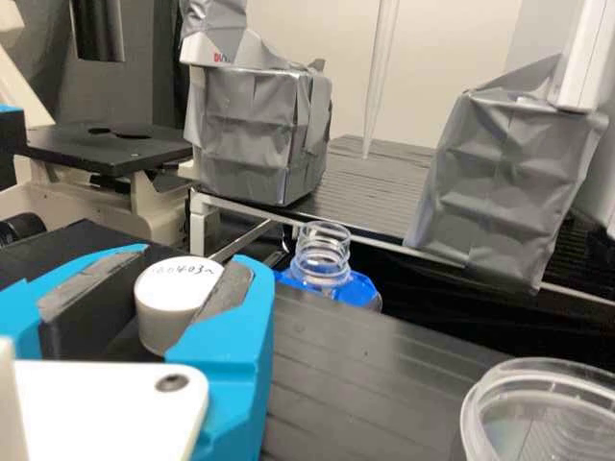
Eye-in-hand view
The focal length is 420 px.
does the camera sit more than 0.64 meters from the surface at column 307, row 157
No
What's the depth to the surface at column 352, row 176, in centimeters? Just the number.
52.5
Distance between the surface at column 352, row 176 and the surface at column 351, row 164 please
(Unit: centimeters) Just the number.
6.4
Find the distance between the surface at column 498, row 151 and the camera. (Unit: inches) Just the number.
10.6
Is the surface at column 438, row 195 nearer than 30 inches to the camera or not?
Yes
